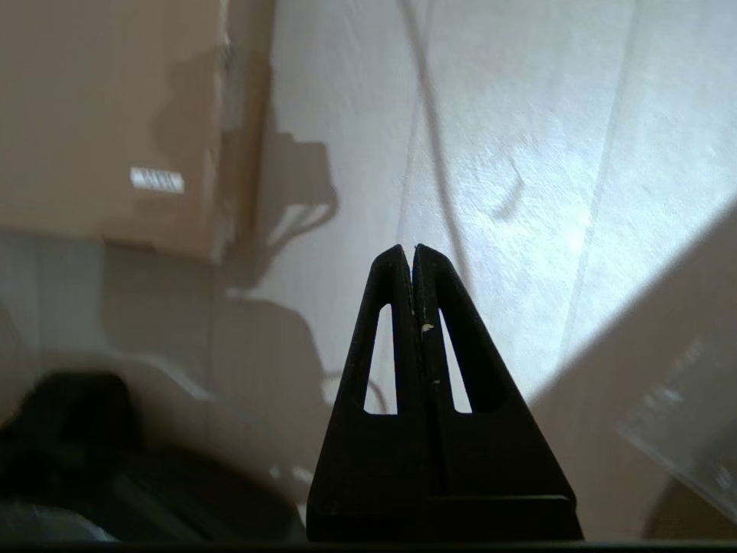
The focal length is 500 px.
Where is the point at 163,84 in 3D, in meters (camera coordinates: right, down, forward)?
(-0.160, -0.150, 0.386)

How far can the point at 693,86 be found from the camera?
1.663 ft

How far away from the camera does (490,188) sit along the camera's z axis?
0.527 meters

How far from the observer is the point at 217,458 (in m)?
0.608

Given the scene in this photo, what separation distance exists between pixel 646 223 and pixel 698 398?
21.2 cm

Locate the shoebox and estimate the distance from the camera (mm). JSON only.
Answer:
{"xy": [44, 115], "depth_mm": 387}

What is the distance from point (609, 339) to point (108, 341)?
0.577 metres

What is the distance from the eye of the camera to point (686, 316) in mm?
548

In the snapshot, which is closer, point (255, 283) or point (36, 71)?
point (36, 71)

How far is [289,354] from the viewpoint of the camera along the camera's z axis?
570 mm

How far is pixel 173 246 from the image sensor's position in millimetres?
404

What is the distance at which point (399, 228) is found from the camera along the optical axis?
539 millimetres

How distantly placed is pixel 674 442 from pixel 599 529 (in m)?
0.140

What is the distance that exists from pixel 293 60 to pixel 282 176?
11.8 cm

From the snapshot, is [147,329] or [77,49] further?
[147,329]

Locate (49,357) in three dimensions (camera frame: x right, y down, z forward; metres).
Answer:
(-0.381, 0.097, 0.588)

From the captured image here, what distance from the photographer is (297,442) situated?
59.4 centimetres

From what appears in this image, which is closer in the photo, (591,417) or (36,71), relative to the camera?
(36,71)
